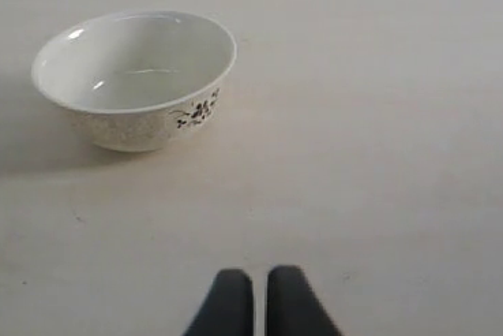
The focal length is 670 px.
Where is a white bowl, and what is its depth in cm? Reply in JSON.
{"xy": [136, 78], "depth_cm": 47.3}
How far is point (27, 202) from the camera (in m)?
0.391
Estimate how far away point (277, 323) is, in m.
0.096
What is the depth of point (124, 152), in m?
0.426
